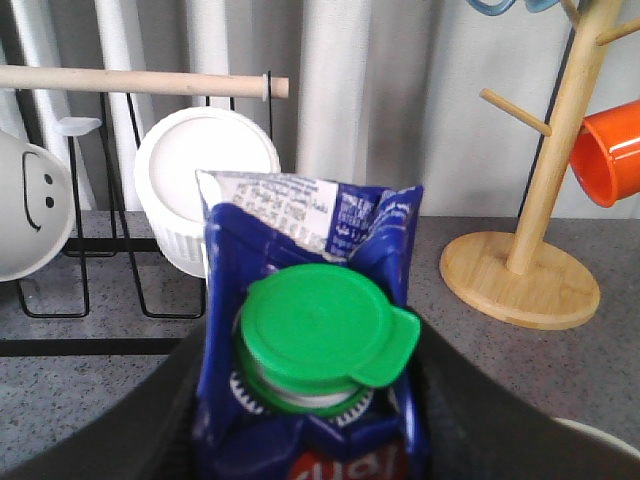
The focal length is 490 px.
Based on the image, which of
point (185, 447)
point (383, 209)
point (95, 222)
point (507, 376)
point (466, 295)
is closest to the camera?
point (185, 447)

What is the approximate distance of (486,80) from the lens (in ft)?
1.523

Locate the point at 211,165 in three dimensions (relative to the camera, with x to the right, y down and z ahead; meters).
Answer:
(-0.059, -0.028, 0.264)

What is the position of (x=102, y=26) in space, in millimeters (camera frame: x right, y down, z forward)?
(-185, -162, 420)

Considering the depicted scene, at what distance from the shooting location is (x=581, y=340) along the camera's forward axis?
1.217 feet

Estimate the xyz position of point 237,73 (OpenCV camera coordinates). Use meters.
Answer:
(-0.076, -0.132, 0.448)

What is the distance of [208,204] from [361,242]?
0.033 metres

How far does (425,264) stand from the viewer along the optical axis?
454 millimetres

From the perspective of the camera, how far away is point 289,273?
0.316ft

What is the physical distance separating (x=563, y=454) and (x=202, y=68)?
0.441m

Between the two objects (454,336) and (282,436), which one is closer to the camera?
(282,436)

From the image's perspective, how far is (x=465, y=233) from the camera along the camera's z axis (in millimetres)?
505

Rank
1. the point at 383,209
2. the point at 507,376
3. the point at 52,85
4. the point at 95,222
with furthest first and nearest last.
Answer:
the point at 95,222
the point at 507,376
the point at 52,85
the point at 383,209

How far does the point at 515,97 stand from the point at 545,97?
2.6cm

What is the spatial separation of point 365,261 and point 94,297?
335mm

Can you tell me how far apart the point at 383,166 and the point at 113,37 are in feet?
0.945

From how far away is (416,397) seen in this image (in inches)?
3.58

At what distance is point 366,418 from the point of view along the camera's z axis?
0.288ft

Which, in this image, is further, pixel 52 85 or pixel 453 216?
pixel 453 216

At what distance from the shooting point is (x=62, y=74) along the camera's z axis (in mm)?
305

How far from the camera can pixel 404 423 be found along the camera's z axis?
0.286ft

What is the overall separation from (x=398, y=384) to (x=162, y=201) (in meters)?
0.189

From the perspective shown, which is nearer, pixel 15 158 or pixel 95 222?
pixel 15 158
